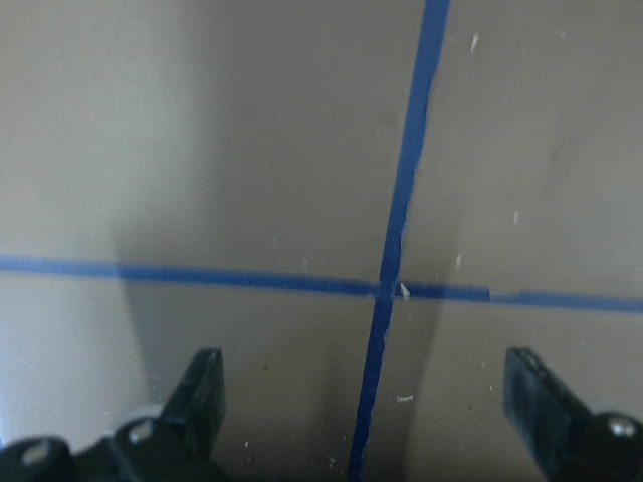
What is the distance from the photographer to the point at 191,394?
11.6 centimetres

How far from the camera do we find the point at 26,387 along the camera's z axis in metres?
0.286

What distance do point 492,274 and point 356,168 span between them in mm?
94

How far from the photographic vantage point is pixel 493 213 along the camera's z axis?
232 millimetres

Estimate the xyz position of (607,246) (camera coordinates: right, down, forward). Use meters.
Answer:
(0.142, 0.004, 0.240)

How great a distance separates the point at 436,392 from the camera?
11.28 inches

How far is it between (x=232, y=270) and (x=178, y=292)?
3.4 cm

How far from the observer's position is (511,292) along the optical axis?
254mm

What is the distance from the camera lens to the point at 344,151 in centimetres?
21.8

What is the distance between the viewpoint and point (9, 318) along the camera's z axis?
0.864 feet

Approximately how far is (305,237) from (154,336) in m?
0.109

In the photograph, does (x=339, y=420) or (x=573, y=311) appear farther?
(x=339, y=420)

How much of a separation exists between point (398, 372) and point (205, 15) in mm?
213

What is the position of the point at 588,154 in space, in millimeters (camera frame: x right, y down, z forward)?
(120, -40, 218)

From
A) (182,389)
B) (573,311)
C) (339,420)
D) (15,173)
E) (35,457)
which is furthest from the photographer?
(339,420)

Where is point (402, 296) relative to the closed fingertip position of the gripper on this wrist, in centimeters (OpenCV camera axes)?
(2.8, -0.8, 9.6)

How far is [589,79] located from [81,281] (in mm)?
267

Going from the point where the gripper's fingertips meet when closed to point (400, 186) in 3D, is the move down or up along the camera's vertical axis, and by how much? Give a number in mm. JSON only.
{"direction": "up", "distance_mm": 64}

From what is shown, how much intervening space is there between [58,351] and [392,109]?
0.763 feet

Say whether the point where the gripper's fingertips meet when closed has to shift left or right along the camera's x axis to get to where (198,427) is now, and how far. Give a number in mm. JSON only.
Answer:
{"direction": "left", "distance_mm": 45}

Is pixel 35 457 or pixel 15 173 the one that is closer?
pixel 35 457

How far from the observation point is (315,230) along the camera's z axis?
0.237 m

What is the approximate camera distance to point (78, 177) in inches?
8.85

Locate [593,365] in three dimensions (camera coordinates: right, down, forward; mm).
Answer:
(155, 74, 276)

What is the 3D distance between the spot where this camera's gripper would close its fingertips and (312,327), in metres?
0.108

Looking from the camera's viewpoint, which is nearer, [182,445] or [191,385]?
[182,445]

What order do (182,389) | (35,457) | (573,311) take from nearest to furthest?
1. (35,457)
2. (182,389)
3. (573,311)
